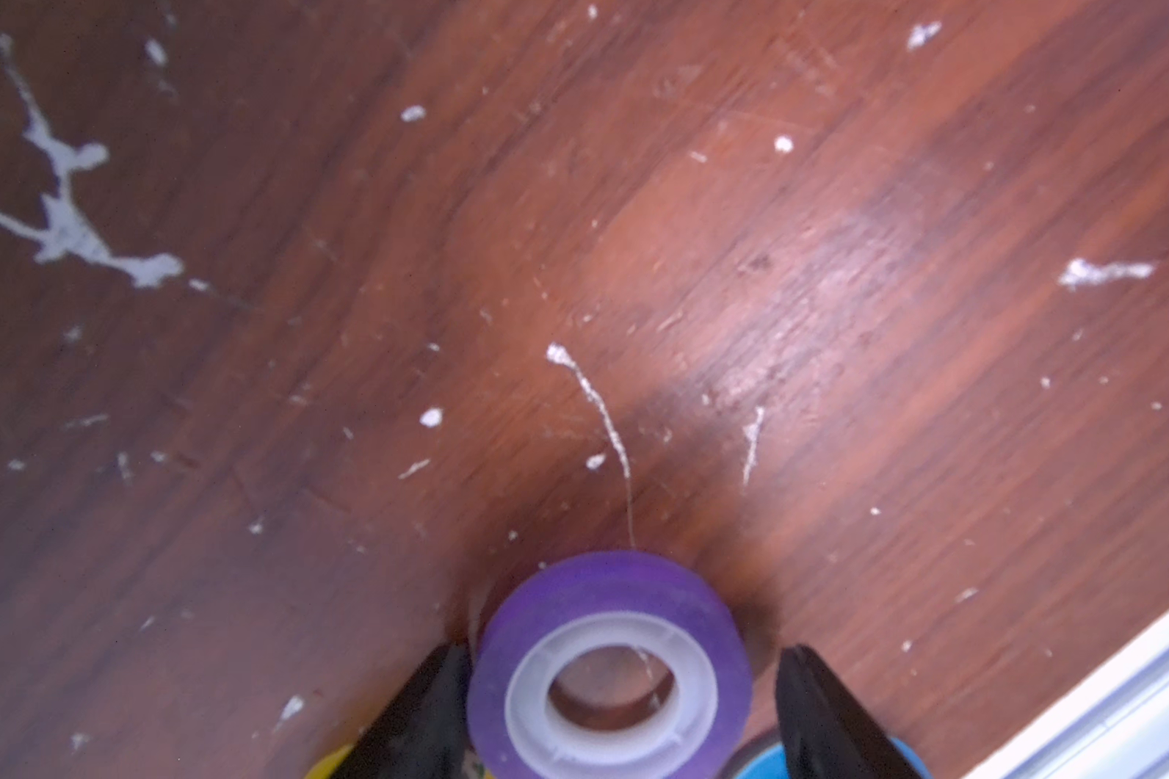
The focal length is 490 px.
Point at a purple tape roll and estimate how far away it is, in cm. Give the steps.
Pixel: (624, 600)
Edges: (476, 665), (747, 665)
Span in pixels = 747 - 476 = 271 px
Actual span ≈ 4.9 cm
Distance from the camera = focal length · actual span / span in pixels = 490 · 4.9 / 271 = 8.9 cm
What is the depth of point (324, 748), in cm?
9.6
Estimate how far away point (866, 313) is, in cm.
8.6
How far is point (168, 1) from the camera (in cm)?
6.5
